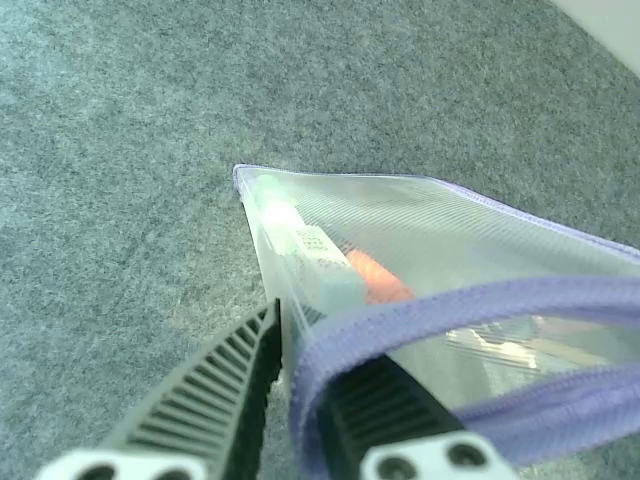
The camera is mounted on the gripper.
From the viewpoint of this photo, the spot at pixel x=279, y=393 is 274 millimeters away.
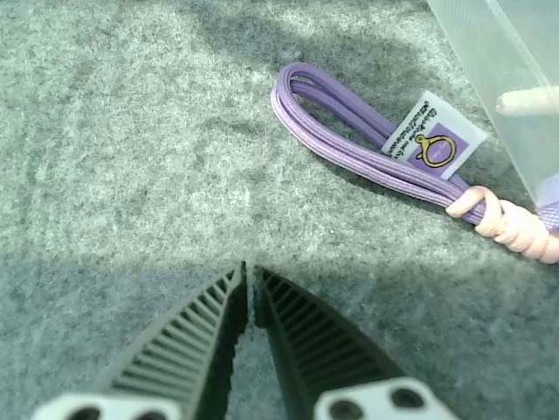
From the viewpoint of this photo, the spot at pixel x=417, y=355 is 147 millimeters away.
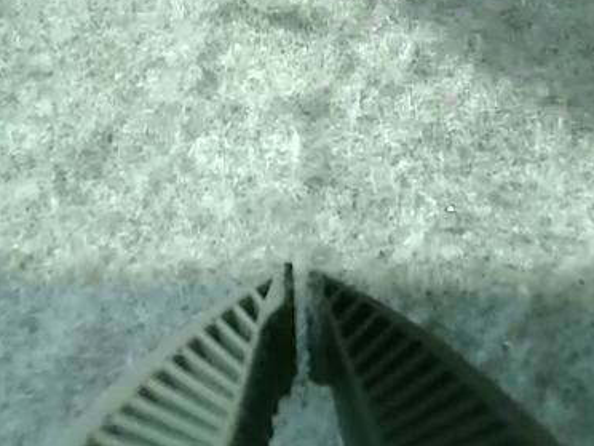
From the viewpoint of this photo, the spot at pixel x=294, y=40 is 168 millimeters away.
